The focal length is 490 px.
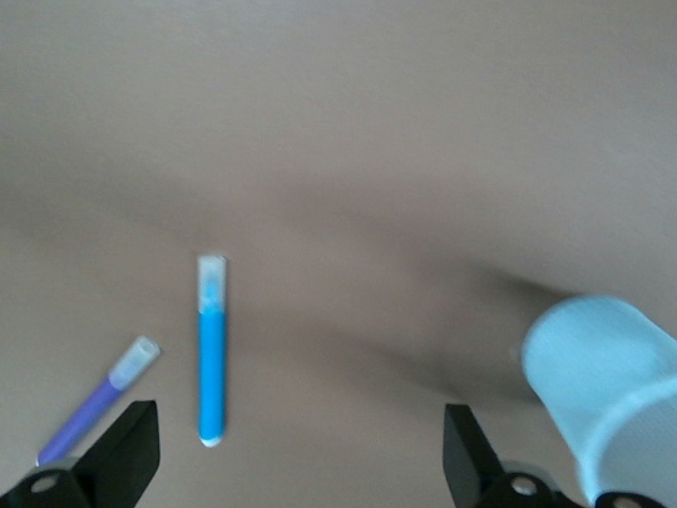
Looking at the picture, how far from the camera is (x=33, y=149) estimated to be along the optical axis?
0.287m

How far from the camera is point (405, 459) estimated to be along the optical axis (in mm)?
338

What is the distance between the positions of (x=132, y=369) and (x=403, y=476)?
7.81 inches

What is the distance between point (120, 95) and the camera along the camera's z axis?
0.902 ft

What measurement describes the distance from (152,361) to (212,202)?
0.392ft

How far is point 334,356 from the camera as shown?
0.317m

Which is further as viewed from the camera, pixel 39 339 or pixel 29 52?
pixel 39 339

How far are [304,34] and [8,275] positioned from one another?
0.797ft

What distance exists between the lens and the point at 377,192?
28.3 centimetres

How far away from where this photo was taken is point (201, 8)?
259mm

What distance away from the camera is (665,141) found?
0.266 metres

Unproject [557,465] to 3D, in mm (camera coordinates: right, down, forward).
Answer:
(148, 144, 331)

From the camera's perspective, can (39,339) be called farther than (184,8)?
Yes

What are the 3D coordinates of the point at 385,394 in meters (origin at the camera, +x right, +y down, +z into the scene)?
(0.031, 0.093, 0.323)

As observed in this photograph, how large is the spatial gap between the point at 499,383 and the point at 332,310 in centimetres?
11.8

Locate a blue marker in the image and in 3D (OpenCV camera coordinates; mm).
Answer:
[211, 351], at (-81, 62, 311)

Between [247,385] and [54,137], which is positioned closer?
[54,137]

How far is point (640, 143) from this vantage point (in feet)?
0.875
